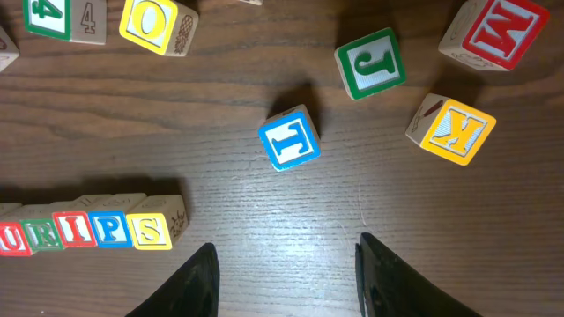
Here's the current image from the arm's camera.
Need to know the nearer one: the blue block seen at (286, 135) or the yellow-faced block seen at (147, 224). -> the blue block
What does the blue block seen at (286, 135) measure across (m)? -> 0.031 meters
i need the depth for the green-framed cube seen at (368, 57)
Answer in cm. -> 15.1 centimeters
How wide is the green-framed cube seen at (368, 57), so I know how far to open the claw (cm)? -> 3.2 centimeters
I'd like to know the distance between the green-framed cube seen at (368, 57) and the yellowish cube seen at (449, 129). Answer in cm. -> 6.0 centimeters
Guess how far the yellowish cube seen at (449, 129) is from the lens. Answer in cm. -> 15.8 centimeters
